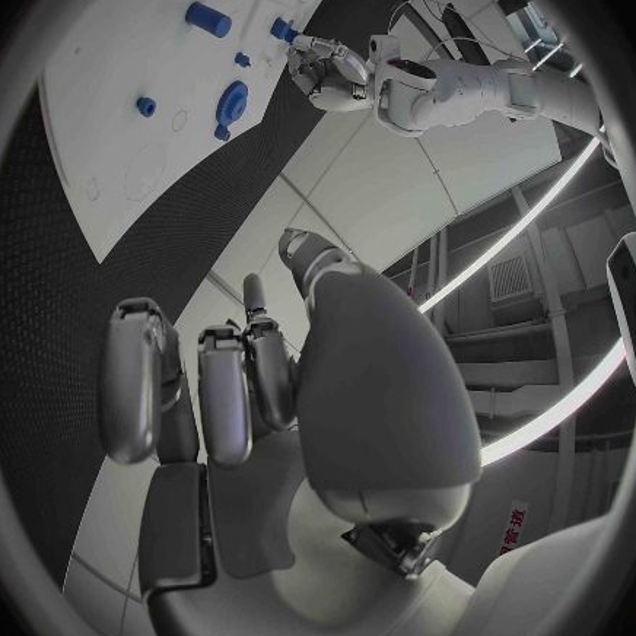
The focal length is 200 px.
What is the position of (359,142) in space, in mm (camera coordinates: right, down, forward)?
(329, -1074, 1263)

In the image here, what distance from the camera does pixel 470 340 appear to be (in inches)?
78.54

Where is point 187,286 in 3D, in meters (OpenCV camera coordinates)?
(-0.473, -0.091, 0.616)

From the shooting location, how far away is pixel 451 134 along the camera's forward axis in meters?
1.077

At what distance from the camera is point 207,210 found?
0.426 m

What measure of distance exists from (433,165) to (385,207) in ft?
1.638

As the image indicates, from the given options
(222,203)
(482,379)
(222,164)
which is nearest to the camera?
(222,164)

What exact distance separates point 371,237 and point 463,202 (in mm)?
848

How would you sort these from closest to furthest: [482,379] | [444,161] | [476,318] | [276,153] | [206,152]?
[206,152] → [276,153] → [444,161] → [482,379] → [476,318]

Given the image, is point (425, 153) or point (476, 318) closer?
point (425, 153)

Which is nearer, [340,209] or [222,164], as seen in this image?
[222,164]

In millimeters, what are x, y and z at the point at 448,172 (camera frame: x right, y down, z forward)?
(1054, -923, 1217)

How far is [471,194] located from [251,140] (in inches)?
68.04

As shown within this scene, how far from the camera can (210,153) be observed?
0.270 metres

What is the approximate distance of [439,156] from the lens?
1185 mm

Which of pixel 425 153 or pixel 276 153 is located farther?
pixel 425 153

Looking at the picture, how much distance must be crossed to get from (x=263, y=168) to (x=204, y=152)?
1.537ft

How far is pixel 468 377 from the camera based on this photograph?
5.909 feet

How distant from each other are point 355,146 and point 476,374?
2.194 m

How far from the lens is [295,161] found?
122.5 cm

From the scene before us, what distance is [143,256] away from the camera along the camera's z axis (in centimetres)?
25.1

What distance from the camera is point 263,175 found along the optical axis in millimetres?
712

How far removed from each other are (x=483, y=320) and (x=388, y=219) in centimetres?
209.1
